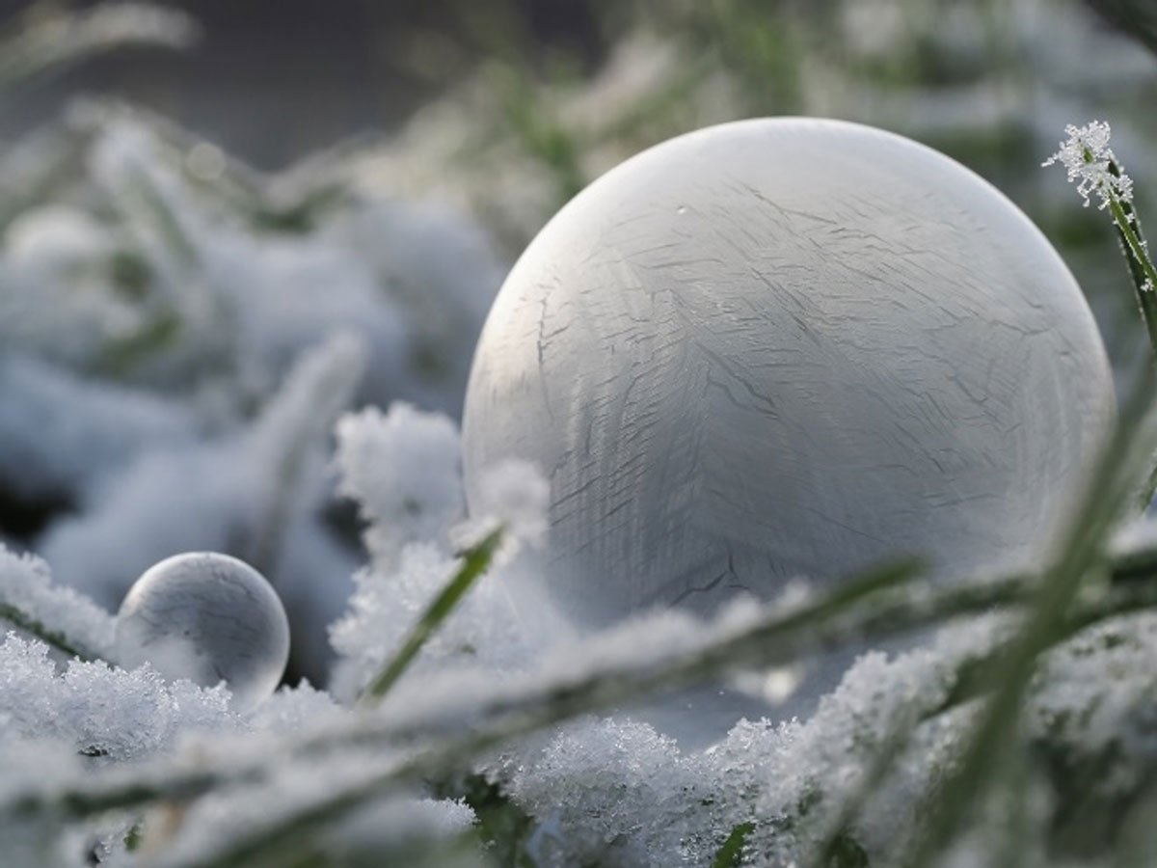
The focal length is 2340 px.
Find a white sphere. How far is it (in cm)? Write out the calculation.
Location: (787, 368)
Edge pixels: (468, 395), (1101, 345)
Size in the image = √((1101 − 468)² + (395 − 345)²) = 635 px
Real size ≈ 4.8 cm
Distance from the camera = focal length × real size / size in the image = 2340 × 4.8 / 635 = 17.7 cm
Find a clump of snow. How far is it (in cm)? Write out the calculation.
Location: (400, 474)
Edge pixels: (376, 407), (417, 539)
Size in the image = √((417 − 376)² + (539 − 407)²) = 138 px
Real size ≈ 1.3 cm
Distance from the camera = focal length × real size / size in the image = 2340 × 1.3 / 138 = 22.0 cm
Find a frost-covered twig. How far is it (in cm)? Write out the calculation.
Location: (300, 432)
Edge pixels: (251, 561), (341, 332)
Size in the image = √((341 − 251)² + (561 − 332)²) = 246 px
Real size ≈ 2.7 cm
Distance from the camera = focal length × real size / size in the image = 2340 × 2.7 / 246 = 25.7 cm
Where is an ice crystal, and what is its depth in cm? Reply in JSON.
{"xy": [1092, 164], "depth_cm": 16.7}
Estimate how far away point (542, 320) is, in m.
0.182
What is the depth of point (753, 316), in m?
0.174
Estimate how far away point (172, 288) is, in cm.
30.9
